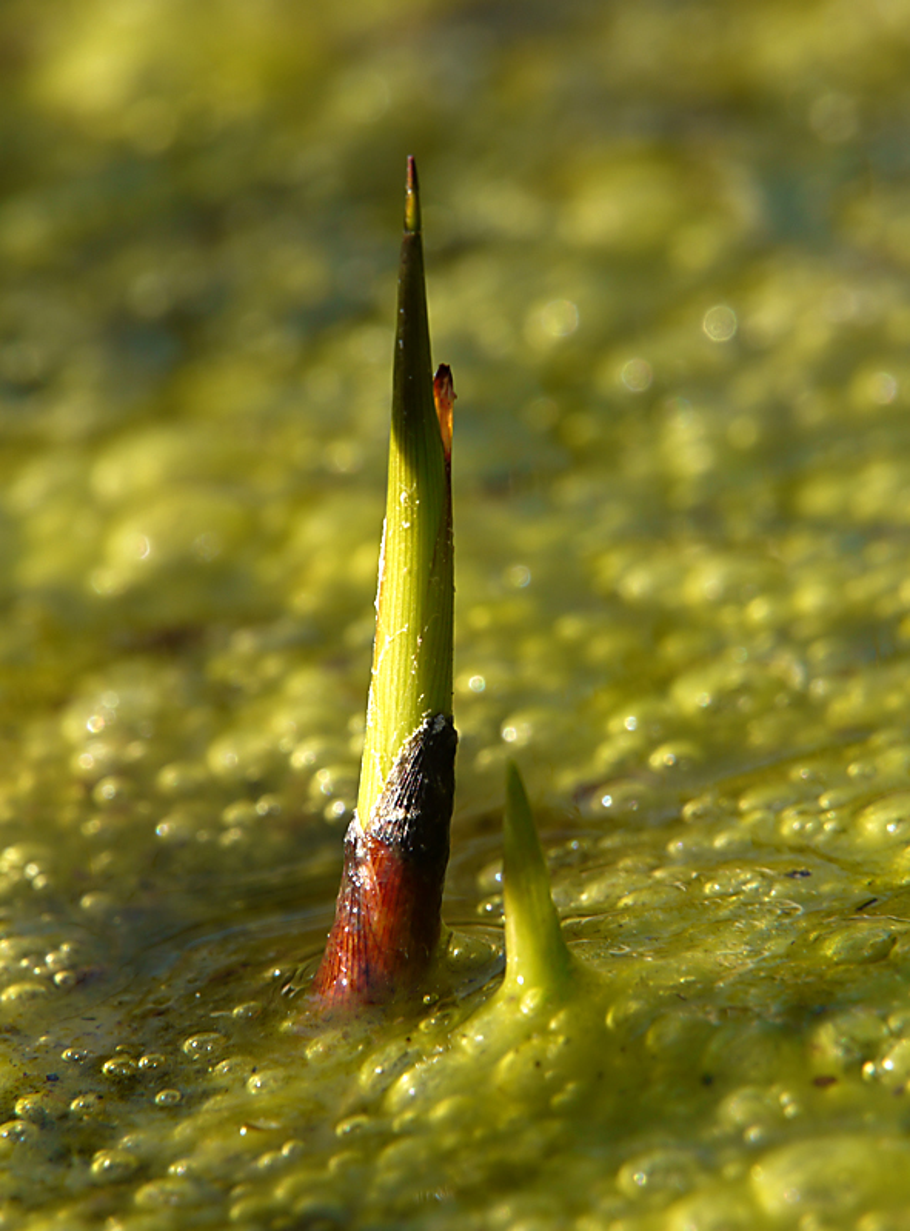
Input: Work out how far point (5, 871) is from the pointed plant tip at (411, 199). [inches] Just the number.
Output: 4.9
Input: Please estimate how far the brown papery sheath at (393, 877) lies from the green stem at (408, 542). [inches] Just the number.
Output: 1.5
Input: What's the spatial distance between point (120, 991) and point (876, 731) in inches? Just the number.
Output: 4.3
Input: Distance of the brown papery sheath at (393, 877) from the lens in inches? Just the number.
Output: 8.9
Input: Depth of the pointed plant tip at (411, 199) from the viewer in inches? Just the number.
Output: 8.1
